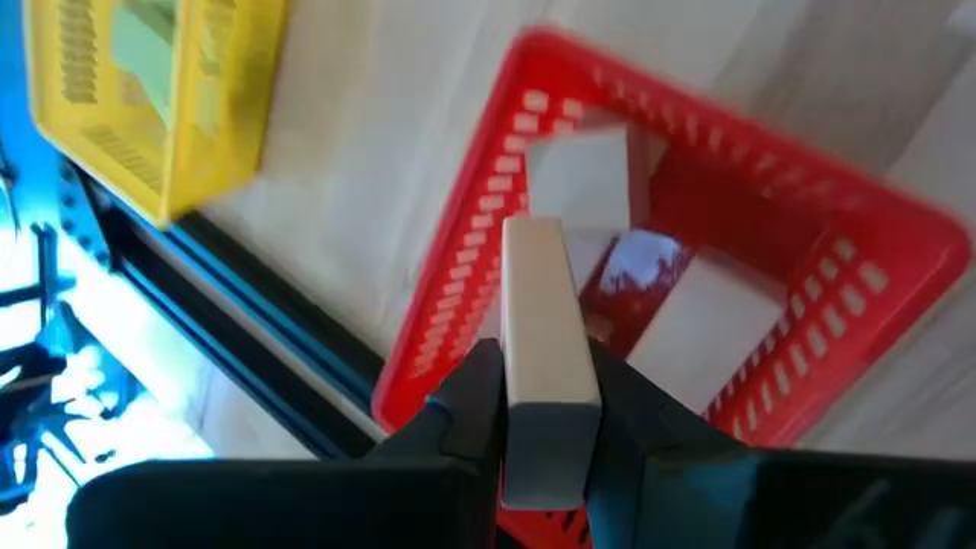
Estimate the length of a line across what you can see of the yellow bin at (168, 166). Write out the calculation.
Actual size ≈ 12.2 cm
Edges: (34, 113), (266, 113)
Size in the image = 266 − 34 = 232 px
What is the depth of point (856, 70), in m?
0.14
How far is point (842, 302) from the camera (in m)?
0.13
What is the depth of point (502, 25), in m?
0.19
